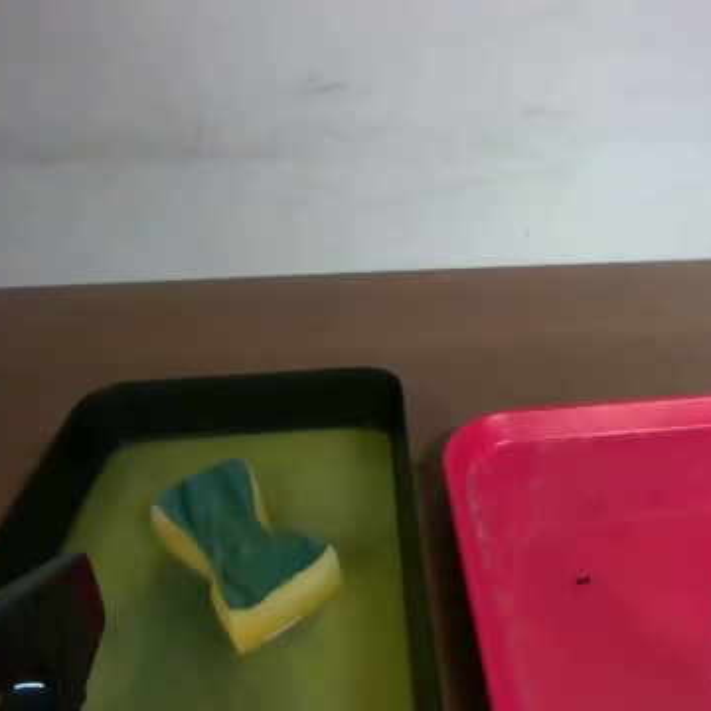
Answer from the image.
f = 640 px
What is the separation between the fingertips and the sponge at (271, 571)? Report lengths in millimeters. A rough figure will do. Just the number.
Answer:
200
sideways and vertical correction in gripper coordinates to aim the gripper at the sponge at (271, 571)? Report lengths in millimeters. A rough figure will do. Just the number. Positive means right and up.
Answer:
(-63, -132)
